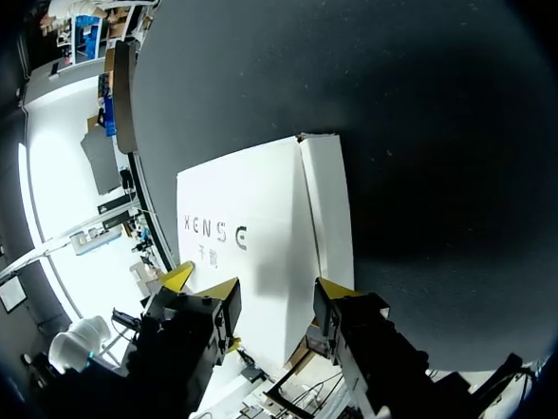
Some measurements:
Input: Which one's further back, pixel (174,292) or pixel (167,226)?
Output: Pixel (167,226).
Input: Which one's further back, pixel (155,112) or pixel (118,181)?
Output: Pixel (118,181).
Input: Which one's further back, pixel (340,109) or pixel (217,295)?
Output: Pixel (340,109).
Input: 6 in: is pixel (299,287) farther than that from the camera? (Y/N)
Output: N.
